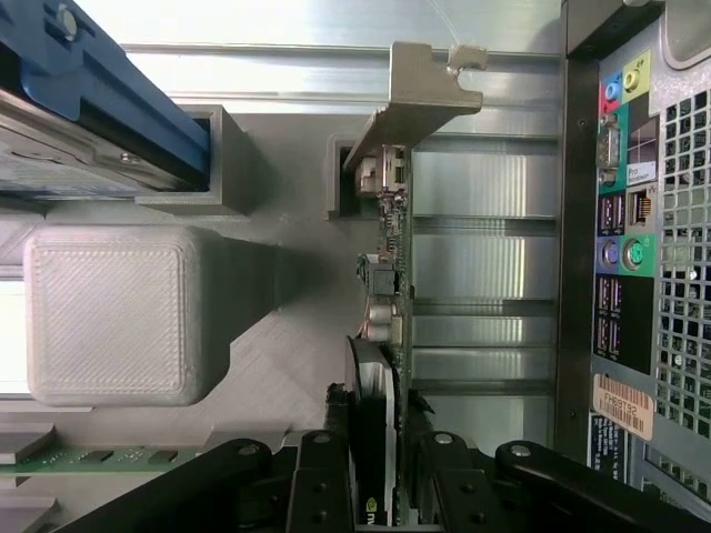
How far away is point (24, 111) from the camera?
81 mm

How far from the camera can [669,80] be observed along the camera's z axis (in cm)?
15.3

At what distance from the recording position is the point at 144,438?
20.7 centimetres

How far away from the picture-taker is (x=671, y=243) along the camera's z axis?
15.1 centimetres

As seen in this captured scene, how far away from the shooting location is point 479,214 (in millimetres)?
213

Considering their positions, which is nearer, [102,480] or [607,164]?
[607,164]

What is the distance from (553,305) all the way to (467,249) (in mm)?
49

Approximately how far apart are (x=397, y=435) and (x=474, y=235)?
117 millimetres

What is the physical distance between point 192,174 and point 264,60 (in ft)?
0.284

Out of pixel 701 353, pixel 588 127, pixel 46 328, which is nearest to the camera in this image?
pixel 46 328

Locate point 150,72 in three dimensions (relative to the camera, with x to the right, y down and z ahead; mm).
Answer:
(-98, -95, 207)

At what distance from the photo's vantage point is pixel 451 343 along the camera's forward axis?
216mm

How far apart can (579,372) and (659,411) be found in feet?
0.143

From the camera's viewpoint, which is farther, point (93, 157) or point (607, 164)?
point (607, 164)

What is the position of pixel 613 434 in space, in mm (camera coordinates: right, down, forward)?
(120, 76, 200)

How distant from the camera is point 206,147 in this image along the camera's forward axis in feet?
0.537

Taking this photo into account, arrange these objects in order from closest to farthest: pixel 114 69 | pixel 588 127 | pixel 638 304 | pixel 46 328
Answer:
pixel 46 328
pixel 114 69
pixel 638 304
pixel 588 127

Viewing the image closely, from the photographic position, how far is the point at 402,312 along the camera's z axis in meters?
0.138

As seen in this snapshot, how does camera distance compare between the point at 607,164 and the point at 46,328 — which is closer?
the point at 46,328

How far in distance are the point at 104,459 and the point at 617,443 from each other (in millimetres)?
233

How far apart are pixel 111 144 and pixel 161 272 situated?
0.198 feet

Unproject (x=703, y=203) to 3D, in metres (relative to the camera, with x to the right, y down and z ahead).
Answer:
(0.111, -0.022, 0.138)

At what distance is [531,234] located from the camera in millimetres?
214
